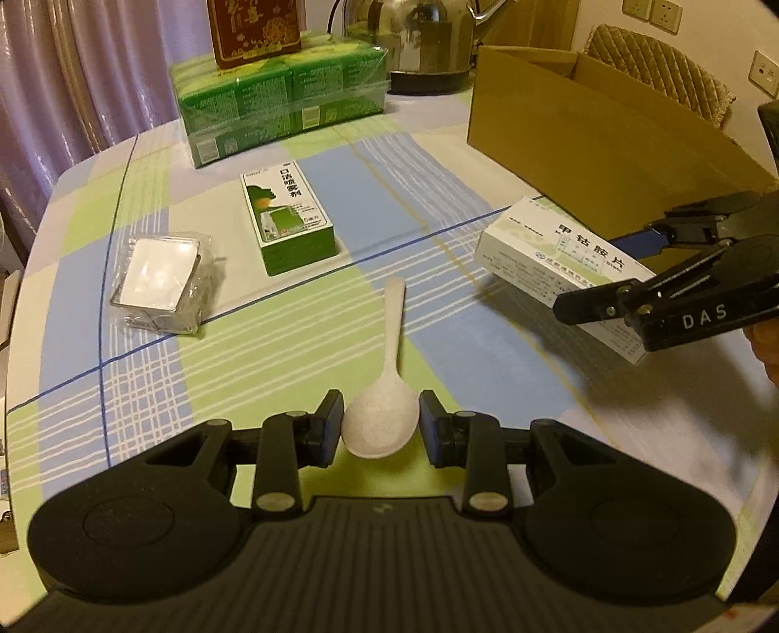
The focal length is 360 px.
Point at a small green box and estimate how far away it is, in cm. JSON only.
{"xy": [293, 229], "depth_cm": 25.4}
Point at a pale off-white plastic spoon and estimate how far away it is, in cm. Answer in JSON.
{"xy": [380, 420], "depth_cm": 15.6}
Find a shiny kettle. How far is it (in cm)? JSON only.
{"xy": [428, 38], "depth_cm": 44.7}
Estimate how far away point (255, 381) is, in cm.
21.3
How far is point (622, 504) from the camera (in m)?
0.05
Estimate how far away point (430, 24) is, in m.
0.43
